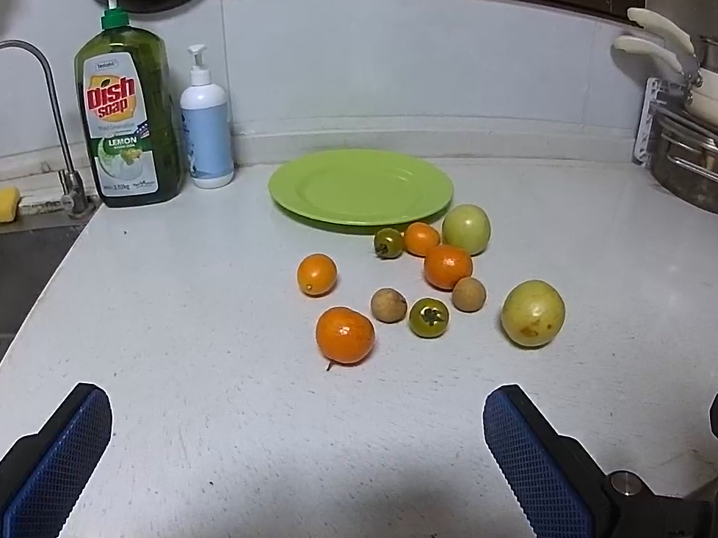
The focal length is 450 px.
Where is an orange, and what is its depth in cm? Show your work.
Pixel: (343, 335)
Endpoints: (316, 326), (372, 348)
Span in pixels = sqrt((372 - 316)^2 + (348 - 326)^2) = 60 px
Actual span: about 4.1 cm
Depth = focal length * actual span / span in pixels = 450 * 4.1 / 60 = 30.7 cm
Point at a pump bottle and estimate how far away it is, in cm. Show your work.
Pixel: (208, 139)
Endpoints: (181, 119), (228, 114)
Span in pixels = sqrt((228 - 181)^2 + (119 - 114)^2) = 47 px
Actual span: about 5.9 cm
Depth = focal length * actual span / span in pixels = 450 * 5.9 / 47 = 56.5 cm
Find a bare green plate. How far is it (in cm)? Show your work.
Pixel: (360, 188)
Endpoints: (268, 184), (453, 196)
Span in pixels = sqrt((453 - 268)^2 + (196 - 184)^2) = 185 px
Actual span: about 22.0 cm
Depth = focal length * actual span / span in pixels = 450 * 22.0 / 185 = 53.5 cm
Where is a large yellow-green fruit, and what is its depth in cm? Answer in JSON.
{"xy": [532, 313], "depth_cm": 29.2}
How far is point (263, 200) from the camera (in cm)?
54.7
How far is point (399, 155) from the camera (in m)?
0.604
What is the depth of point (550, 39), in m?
0.565
